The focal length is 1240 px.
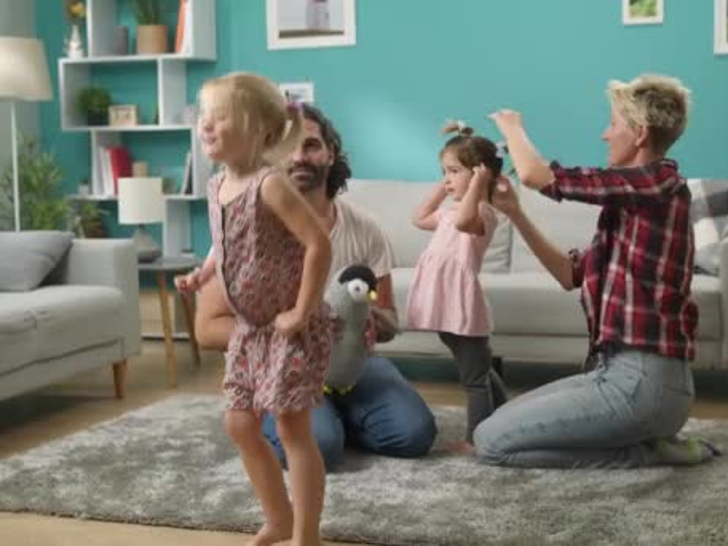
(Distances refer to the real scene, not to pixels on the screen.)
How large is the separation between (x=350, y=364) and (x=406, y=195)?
6.61 ft

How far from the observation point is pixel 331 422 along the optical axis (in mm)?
3228

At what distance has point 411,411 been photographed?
11.0 ft

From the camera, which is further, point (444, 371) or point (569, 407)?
point (444, 371)

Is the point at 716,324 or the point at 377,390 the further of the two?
the point at 716,324

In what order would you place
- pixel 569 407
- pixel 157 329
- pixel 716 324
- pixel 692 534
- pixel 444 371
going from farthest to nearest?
pixel 157 329 → pixel 444 371 → pixel 716 324 → pixel 569 407 → pixel 692 534

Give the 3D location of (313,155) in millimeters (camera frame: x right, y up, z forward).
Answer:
(-125, 293, 3100)

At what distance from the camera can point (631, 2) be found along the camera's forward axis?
526cm

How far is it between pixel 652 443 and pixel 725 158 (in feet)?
7.63

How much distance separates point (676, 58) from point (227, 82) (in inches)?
135

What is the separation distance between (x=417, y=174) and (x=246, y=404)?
3.39 meters

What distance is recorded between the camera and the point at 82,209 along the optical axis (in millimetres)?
6184

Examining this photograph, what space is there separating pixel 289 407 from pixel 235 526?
57 cm

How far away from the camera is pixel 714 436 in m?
3.60

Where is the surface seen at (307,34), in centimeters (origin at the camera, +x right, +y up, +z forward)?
(-26, 111, 580)

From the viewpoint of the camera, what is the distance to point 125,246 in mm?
4481

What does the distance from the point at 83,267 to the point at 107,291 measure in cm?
18

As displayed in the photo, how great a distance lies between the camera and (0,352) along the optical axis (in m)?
3.69

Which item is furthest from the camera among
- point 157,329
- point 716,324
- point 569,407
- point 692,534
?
point 157,329

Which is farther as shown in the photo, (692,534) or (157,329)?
(157,329)

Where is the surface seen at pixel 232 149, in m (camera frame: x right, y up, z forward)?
(-0.24, 0.23, 2.27)

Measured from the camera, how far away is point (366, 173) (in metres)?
5.77

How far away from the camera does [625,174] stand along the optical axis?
2.92 meters
